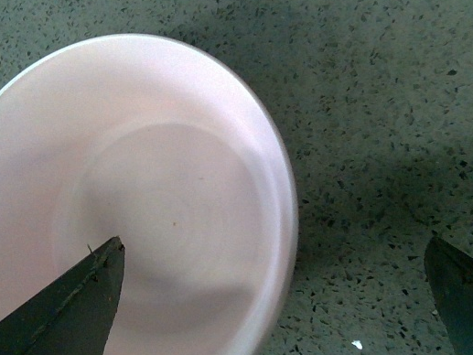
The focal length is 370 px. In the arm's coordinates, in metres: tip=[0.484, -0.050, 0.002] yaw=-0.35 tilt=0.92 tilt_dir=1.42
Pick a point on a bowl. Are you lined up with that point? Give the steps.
Bowl: pixel (129, 136)
Where the gripper would land, going straight down: (273, 247)
Offset right in the image ≈ -0.065 m
Offset up in the image ≈ 0.052 m
Image right, in the arm's axes = (cos(yaw), sin(yaw)) = (cos(-0.35), sin(-0.35)) = (0.939, -0.343)
Image up, in the arm's axes = (-sin(yaw), cos(yaw)) = (0.343, 0.939)
Move = offset right * image right + offset up * image up = -0.065 * (0.939, -0.343) + 0.052 * (0.343, 0.939) = (-0.043, 0.071) m
Target = tip + move = (0.484, -0.050) + (-0.043, 0.071) = (0.441, 0.021) m
Length of the move = sqrt((-0.043)^2 + 0.071^2) = 0.083 m
Lined up (within 0.02 m)? 0.083 >= 0.02, so no
